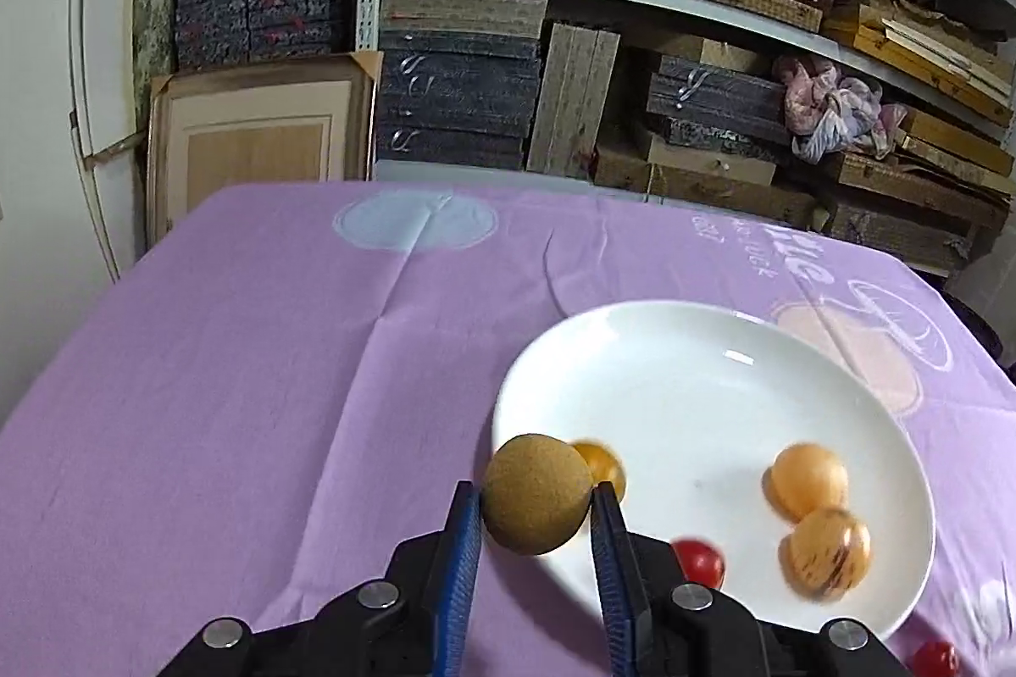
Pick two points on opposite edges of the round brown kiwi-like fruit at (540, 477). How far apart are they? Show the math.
True size ≈ 2.9 cm
Edge pixels: (516, 552), (554, 438)
Size in the image = √((554 − 516)² + (552 − 438)²) = 120 px
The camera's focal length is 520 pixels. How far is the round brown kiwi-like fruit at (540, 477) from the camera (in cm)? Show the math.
Depth = focal length × true size ÷ size in the image = 520 × 2.9 ÷ 120 = 12.6 cm
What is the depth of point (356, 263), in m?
0.418
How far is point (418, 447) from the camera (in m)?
0.275
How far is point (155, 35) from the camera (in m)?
0.911
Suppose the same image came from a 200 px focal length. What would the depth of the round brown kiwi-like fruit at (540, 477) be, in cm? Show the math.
Depth = focal length × true size ÷ size in the image = 200 × 2.9 ÷ 120 = 4.8 cm
